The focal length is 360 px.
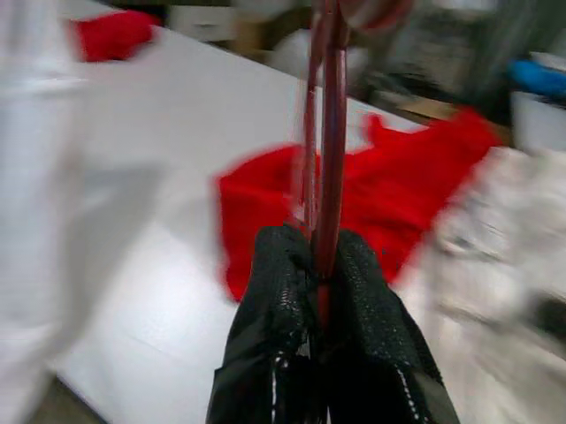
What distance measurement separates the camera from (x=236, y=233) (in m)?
0.29

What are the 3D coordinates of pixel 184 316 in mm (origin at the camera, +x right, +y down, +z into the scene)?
(-69, 76, 254)

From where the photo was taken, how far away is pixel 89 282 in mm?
259

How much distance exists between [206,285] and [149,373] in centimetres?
7.7

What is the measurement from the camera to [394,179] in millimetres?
380

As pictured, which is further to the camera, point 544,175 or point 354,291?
point 544,175

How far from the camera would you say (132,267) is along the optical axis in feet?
0.91

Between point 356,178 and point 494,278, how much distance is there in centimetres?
15.9

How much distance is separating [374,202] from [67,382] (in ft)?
0.91

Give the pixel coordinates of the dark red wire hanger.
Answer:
(325, 132)

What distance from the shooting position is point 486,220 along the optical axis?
346 millimetres

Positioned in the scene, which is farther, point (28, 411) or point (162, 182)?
point (162, 182)

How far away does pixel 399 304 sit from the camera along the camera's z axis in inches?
2.71

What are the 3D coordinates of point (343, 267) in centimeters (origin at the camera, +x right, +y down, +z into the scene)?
(1.3, 1.2, 7.3)

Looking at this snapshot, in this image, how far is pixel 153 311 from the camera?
9.93 inches

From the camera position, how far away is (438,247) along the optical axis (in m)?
0.34

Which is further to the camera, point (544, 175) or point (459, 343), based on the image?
point (544, 175)

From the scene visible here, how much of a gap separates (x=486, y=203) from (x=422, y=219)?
73 mm
